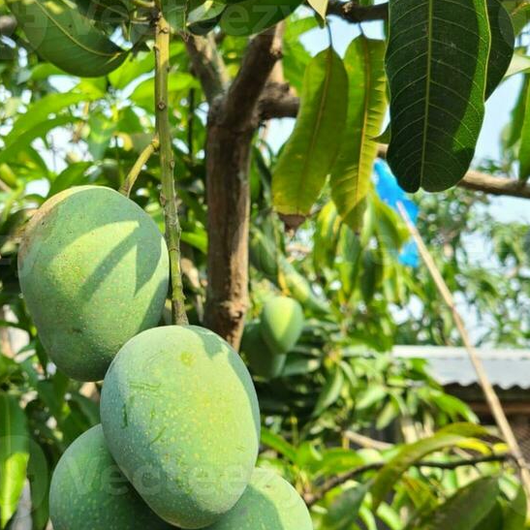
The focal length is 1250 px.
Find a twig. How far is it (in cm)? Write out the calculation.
Position in the image: (169, 168)
Opposite edges: (160, 14), (177, 322)
Apparent size = √((177 − 160)² + (322 − 14)²) = 308 px
Real size ≈ 17.2 cm
Distance = focal length × real size ÷ apparent size = 1250 × 17.2 ÷ 308 = 69.8 cm
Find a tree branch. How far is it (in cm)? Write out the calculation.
Position in the image: (234, 184)
Opposite edges: (220, 335), (252, 39)
Apparent size = √((252 − 220)² + (335 − 39)²) = 298 px
Real size ≈ 25.3 cm
Distance = focal length × real size ÷ apparent size = 1250 × 25.3 ÷ 298 = 106.1 cm
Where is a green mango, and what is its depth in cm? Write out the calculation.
Position in the image: (182, 421)
Opposite edges: (161, 328), (203, 524)
Apparent size = √((203 − 161)² + (524 − 328)²) = 200 px
Real size ≈ 10.3 cm
Distance = focal length × real size ÷ apparent size = 1250 × 10.3 ÷ 200 = 64.4 cm
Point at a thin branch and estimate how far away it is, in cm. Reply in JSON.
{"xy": [472, 178], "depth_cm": 102.0}
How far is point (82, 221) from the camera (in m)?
0.69
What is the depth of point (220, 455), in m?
0.64
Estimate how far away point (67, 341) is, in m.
0.69
